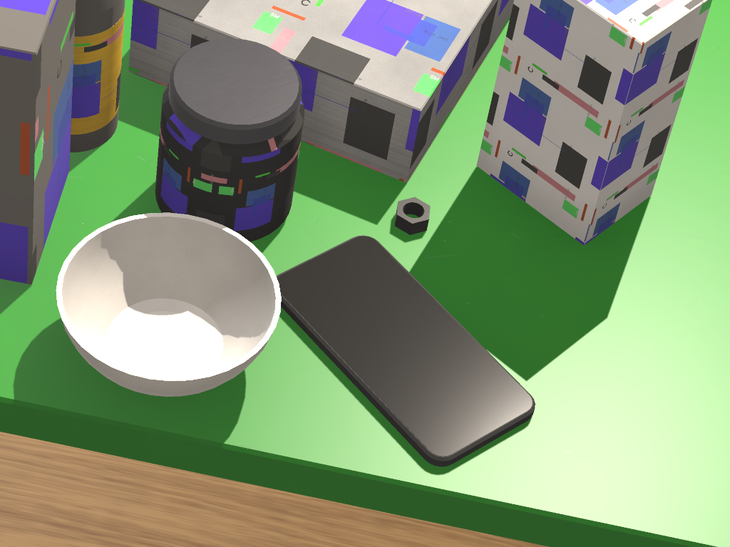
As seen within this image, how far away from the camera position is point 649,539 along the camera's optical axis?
3.948 ft

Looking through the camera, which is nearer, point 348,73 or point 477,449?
point 477,449

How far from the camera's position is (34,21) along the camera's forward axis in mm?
1152

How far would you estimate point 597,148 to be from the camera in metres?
1.288

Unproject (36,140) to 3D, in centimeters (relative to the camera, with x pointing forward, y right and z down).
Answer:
(118.6, -17.3, -7.0)

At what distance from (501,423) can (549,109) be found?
0.193 meters

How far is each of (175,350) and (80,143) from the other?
0.165 m

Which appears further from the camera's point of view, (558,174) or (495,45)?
(495,45)

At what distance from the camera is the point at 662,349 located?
1292 mm

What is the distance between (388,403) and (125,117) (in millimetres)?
267

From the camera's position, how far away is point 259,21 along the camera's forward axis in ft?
4.415

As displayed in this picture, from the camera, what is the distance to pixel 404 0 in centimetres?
137.5

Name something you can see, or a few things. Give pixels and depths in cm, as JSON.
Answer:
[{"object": "bowl", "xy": [167, 303], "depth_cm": 126.3}, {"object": "jar", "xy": [230, 136], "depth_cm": 123.7}]

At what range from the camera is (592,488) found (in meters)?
1.218

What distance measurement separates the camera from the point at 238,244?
1.249m

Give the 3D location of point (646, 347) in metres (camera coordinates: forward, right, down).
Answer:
(1.291, 0.162, 0.043)

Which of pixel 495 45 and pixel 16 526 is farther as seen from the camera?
pixel 16 526

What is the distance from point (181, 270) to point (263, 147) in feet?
0.276
